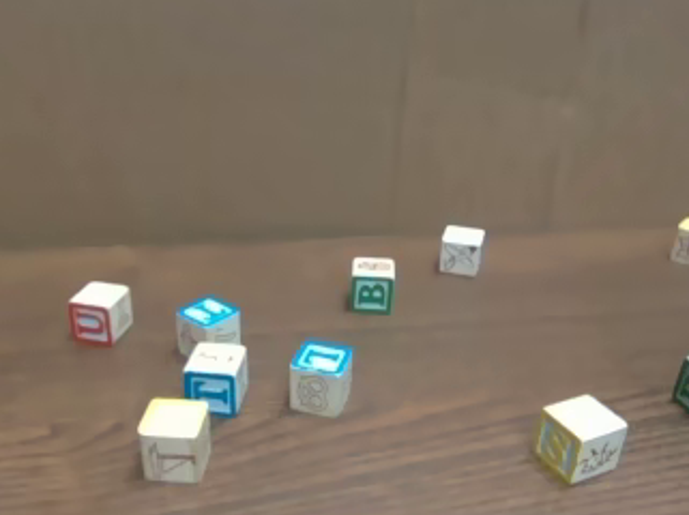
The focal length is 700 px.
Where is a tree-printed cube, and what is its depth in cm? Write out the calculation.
Location: (374, 269)
Opposite edges: (372, 258), (372, 312)
Span in the image = 312 − 258 = 54 px
Actual span ≈ 3.9 cm
Depth = focal length × actual span / span in the image = 700 × 3.9 / 54 = 50.6 cm
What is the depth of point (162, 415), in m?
0.350
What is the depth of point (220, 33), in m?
0.557
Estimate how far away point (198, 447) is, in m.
0.343
